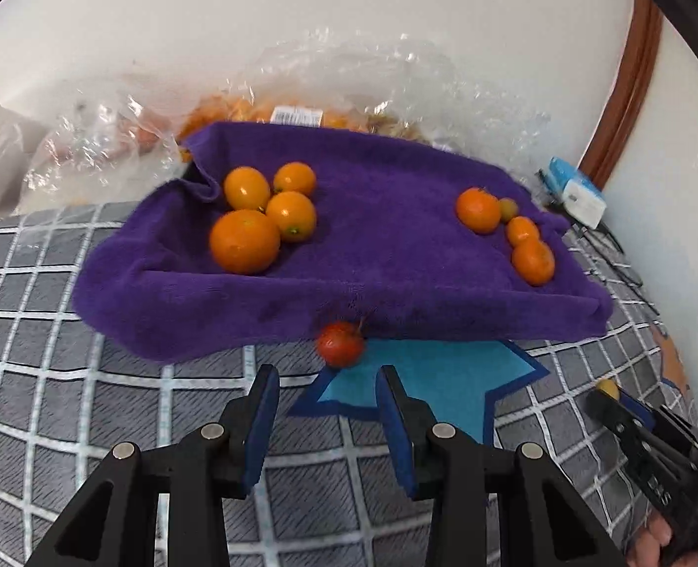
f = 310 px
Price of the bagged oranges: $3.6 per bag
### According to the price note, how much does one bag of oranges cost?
One bag of oranges costs $3.6.

### Find the depth of point (111, 342). Use cm. Answer in JSON.
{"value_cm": 12.2}

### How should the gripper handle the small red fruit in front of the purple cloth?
Close the jaws gently around it so that its skin isn't crushed.

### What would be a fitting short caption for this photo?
Gripper facing fruit on purple cloth

### How far is the small red fruit near (340, 343) from the purple towel near (382, 269)? Use cm. Answer in JSON.
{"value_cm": 7.4}

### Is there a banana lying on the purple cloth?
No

### Compare the depth of the purple towel near (382, 269) and the small red fruit near (340, 343). Which is farther? Answer in JSON.
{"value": "purple towel"}

